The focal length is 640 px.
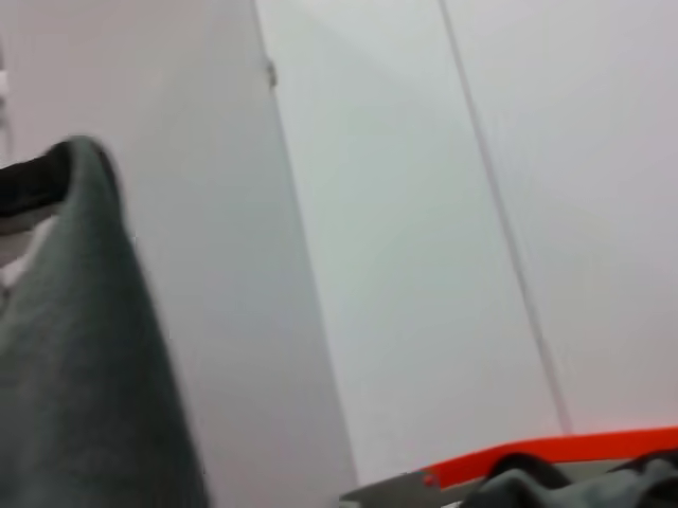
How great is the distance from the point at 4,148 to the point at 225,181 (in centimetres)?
29.8

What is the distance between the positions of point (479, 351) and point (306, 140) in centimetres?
47.6

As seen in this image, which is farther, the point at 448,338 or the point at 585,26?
the point at 448,338

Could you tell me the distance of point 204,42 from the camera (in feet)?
3.379

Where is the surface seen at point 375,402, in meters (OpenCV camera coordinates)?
(0.040, 0.203, 0.885)

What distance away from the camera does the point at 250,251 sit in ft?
3.226

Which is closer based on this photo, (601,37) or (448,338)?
(601,37)

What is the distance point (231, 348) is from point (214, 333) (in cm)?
3.3

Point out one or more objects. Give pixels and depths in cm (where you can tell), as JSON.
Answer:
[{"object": "orange strip", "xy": [551, 449], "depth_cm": 60.4}, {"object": "towel", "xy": [73, 370]}]

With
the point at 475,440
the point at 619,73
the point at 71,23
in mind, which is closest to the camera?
the point at 619,73

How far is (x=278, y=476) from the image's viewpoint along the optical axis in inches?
36.04

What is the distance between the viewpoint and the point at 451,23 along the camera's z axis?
0.756 m

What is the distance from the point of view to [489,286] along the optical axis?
707 mm

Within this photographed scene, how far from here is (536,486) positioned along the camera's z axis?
468 mm

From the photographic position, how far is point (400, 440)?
0.840 metres

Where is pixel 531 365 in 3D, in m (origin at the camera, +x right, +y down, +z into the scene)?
(0.189, 0.113, 0.660)

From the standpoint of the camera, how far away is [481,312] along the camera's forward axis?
718mm

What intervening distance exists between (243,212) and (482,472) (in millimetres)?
558
